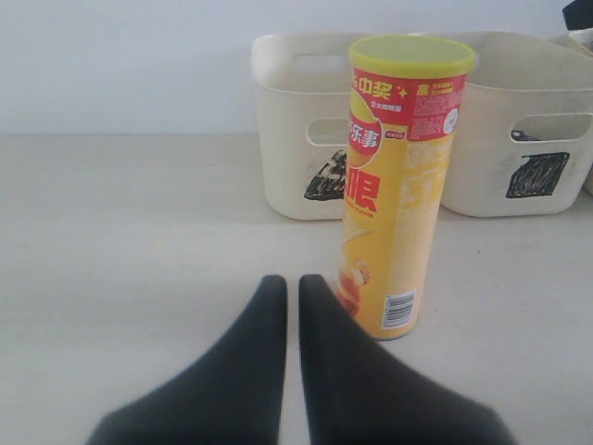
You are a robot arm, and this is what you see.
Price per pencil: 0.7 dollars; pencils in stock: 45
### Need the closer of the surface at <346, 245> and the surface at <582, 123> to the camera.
Closer: the surface at <346, 245>

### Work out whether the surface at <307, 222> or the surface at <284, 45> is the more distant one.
The surface at <284, 45>, by depth.

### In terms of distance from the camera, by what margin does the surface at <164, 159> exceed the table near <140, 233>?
14.5 cm, approximately.

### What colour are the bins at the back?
The bins are off-white.

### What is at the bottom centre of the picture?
It is a pair of dark gripper fingers.

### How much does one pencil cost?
One pencil costs 0.7 dollars.

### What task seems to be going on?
Possibly reaching for a canister

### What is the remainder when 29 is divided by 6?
Five

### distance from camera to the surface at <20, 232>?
About 46.5 cm from the camera.

